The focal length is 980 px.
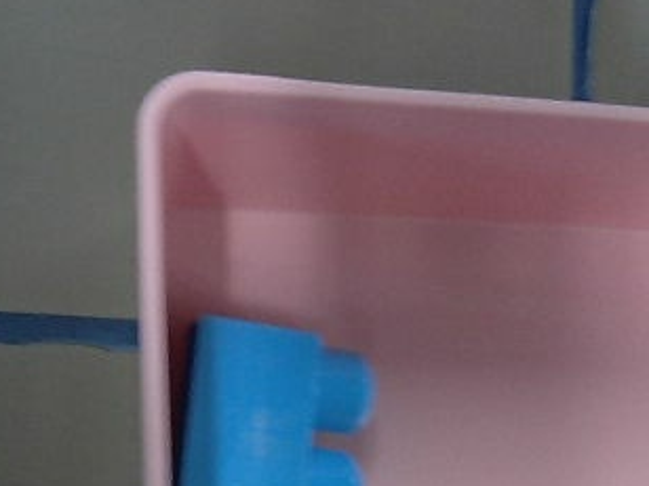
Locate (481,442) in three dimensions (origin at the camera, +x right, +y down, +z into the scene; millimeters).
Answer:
(54, 69, 336)

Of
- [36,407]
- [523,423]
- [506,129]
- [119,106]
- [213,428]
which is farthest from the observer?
[523,423]

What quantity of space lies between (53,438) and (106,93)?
0.371 ft

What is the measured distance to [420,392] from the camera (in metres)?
0.333

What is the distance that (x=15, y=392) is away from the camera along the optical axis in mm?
299

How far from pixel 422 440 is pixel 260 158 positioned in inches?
4.67

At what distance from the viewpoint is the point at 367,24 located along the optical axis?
34.9cm

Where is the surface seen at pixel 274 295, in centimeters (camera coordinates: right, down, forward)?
(-1.6, 1.7, 32.4)

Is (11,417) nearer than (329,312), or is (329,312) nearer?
(11,417)

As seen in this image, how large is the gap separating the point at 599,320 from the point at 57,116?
7.86 inches

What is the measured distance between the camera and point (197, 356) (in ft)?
0.929

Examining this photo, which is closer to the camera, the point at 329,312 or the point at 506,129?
the point at 506,129

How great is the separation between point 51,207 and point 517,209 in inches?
6.02

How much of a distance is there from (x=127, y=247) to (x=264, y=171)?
2.34 inches

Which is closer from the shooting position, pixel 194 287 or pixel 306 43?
pixel 194 287

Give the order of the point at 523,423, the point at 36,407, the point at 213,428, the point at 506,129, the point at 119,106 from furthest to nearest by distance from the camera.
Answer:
1. the point at 523,423
2. the point at 119,106
3. the point at 36,407
4. the point at 213,428
5. the point at 506,129

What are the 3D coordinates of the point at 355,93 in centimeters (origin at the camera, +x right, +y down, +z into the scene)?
(0.7, -3.4, 23.1)

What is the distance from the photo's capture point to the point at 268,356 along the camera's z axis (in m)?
0.288

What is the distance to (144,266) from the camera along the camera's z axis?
21.6cm

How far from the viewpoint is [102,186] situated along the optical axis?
0.315 metres

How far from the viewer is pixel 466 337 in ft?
1.116

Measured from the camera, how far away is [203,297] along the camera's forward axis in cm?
31.6

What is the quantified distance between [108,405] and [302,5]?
150 mm
